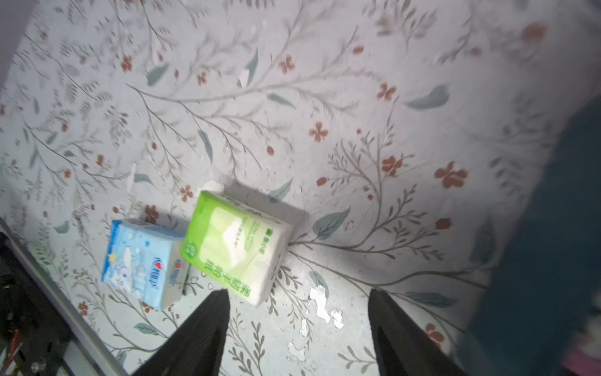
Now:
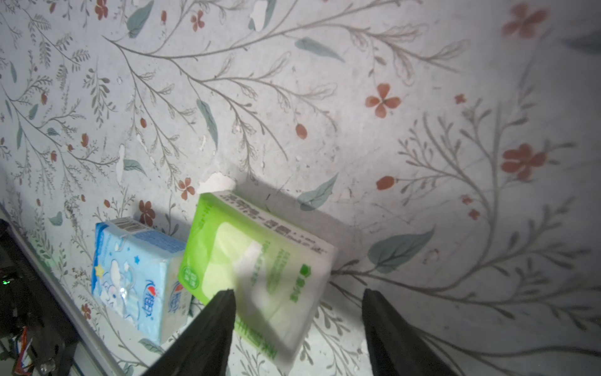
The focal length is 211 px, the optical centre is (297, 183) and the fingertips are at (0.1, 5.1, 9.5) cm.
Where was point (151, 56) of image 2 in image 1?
[165, 99]
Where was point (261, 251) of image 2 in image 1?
[241, 223]
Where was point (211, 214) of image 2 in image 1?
[208, 203]
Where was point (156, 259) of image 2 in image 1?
[164, 241]
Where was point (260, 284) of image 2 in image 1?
[240, 245]
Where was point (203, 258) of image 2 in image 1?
[201, 233]
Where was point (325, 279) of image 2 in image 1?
[283, 241]
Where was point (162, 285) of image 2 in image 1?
[167, 261]
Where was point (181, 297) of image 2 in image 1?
[178, 274]
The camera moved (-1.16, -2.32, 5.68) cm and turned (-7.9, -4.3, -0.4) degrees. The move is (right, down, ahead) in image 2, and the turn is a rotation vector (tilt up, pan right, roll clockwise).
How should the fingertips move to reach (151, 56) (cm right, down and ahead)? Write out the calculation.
Match in image 1: (165, 99)
Lens distortion: small
Without the rotation = (165, 99) rotated by (7.9, 4.3, 0.4) degrees = (179, 67)
Parallax in x = 179 − 151 = 28 px
Pixels from centre = 179 − 297 = -118 px
Depth = (focal length × move right − pixels from centre × move ahead) / parallax = (211 × (-1.16) − (-118) × 5.68) / 28 = (-244.76 − (-670.24)) / 28 = 425.48 / 28 = 15.2 cm
Right of the camera ≈ -10.5 cm
Down from the camera ≈ -8.6 cm
From the fingertips = (right, down, depth) − fingertips = (-10.5, -8.6, 15.2) − (0.1, 5.1, 9.5) = (-10.6, -13.7, 5.7) cm
Is that point where the fingertips would close? no
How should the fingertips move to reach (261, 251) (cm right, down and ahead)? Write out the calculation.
Match in image 1: (241, 223)
Lens distortion: small
Without the rotation = (241, 223) rotated by (7.9, 4.3, 0.4) degrees = (258, 193)
Parallax in y = 193 − 251 = -58 px
Pixels from centre = 193 − 183 = 10 px
Depth = (focal length × move down − pixels from centre × move ahead) / parallax = (211 × (-2.32) − 10 × 5.68) / (-58) = (-489.52 − 56.8) / (-58) = -546.32 / (-58) = 9.4 cm
Right of the camera ≈ -1.6 cm
Down from the camera ≈ 2.8 cm
From the fingertips = (right, down, depth) − fingertips = (-1.6, 2.8, 9.4) − (0.1, 5.1, 9.5) = (-1.7, -2.3, -0.1) cm
Is that point where the fingertips would close? no
